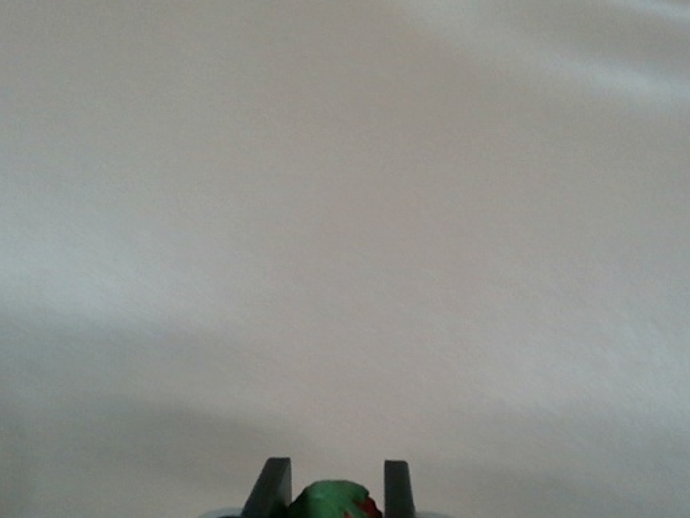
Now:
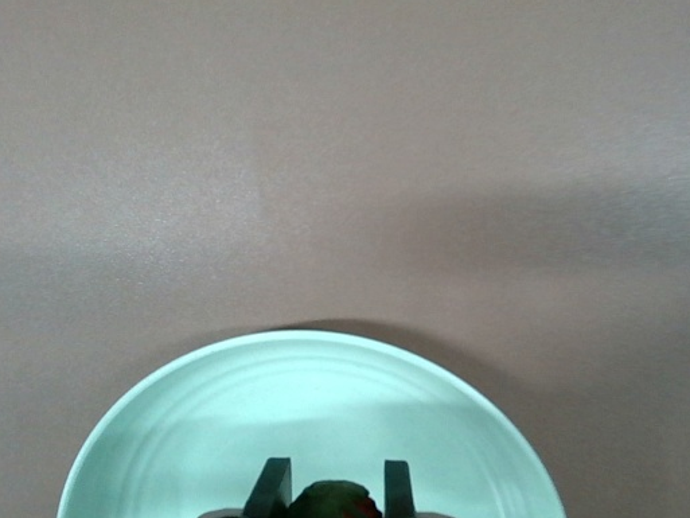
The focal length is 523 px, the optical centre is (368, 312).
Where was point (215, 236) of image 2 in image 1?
out of view
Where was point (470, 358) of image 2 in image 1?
out of view
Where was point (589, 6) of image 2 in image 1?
[57, 175]
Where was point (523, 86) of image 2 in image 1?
[7, 209]
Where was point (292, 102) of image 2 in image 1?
out of view
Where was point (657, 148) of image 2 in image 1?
[75, 268]
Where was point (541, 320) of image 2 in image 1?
out of view
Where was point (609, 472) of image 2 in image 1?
out of view
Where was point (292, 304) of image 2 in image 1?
out of view
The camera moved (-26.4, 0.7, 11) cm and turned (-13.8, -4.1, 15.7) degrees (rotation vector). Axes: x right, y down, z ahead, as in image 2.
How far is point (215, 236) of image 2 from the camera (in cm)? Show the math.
Same point in image 1: out of view, so can't triangulate
Depth by eye ~ 20.5 cm
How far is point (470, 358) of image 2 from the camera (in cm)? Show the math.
Same point in image 1: out of view, so can't triangulate
Depth by eye ~ 20.7 cm
